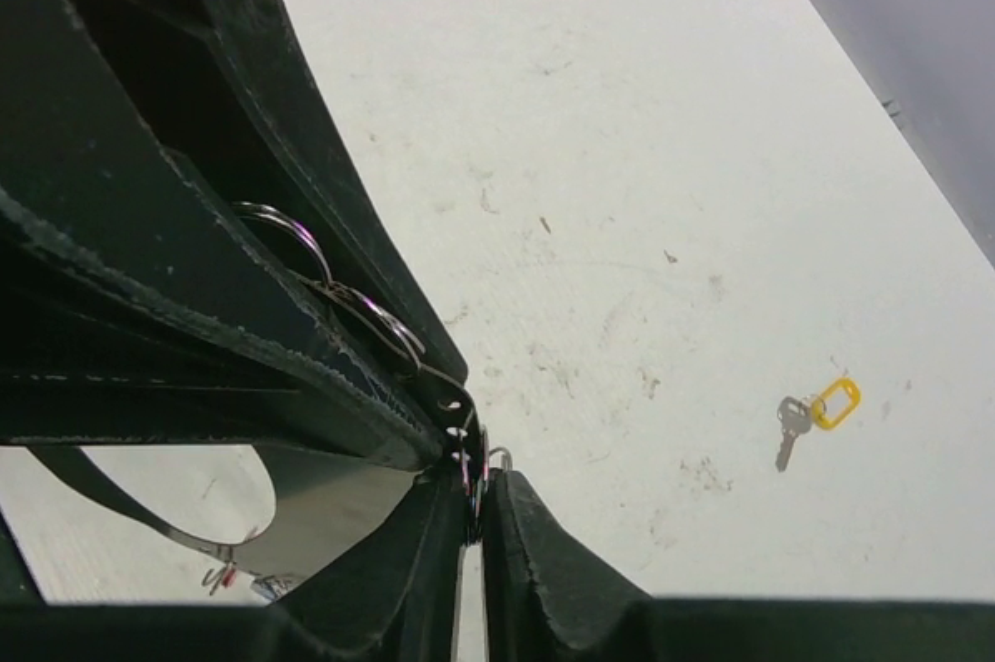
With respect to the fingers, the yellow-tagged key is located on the right.
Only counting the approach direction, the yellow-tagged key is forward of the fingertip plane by 24.9 cm.
